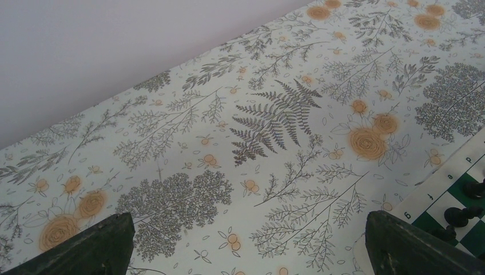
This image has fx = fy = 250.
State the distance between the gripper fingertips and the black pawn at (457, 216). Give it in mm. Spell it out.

two hundred sixty-two millimetres

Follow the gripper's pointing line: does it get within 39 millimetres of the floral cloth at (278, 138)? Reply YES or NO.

NO

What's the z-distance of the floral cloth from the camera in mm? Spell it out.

three hundred eleven millimetres

